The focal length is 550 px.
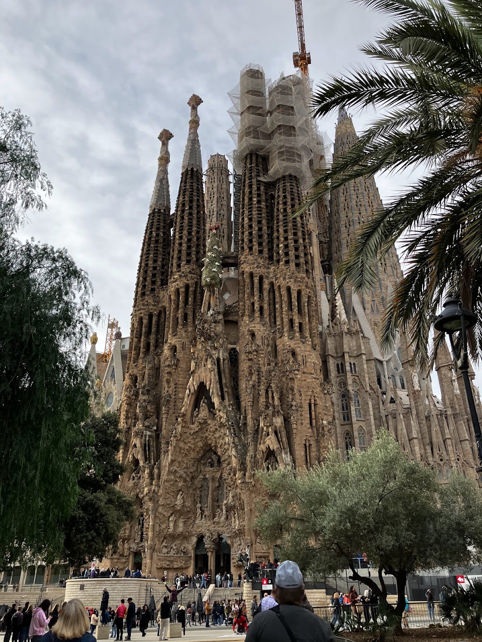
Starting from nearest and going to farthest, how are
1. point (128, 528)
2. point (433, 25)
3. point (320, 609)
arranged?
point (433, 25), point (320, 609), point (128, 528)

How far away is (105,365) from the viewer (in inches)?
3007

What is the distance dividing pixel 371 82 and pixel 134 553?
3400 centimetres

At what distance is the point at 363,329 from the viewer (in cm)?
4844

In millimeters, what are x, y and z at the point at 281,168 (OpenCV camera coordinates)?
(3362, -12701, 45469)

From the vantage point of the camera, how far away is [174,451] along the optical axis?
36.7 m

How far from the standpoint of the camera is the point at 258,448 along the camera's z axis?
113 ft

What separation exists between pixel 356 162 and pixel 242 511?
27.9 m

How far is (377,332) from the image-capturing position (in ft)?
159

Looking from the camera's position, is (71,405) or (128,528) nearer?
(71,405)

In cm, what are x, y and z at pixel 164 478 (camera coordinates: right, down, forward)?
(-504, 1037, 3606)

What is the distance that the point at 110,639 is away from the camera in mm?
15742

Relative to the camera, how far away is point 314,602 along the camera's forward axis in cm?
2000

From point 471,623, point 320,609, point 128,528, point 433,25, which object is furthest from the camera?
point 128,528

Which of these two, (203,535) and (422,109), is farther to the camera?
(203,535)

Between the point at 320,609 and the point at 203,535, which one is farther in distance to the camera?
the point at 203,535

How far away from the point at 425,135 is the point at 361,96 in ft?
4.21

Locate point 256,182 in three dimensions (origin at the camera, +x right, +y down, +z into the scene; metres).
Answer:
(1.37, -11.83, 46.78)

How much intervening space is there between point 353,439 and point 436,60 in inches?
1357

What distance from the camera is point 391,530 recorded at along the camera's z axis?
15.0 m

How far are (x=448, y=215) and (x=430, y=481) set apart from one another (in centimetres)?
953

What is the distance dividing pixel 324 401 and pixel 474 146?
30.8m

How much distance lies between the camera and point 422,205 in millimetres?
9898
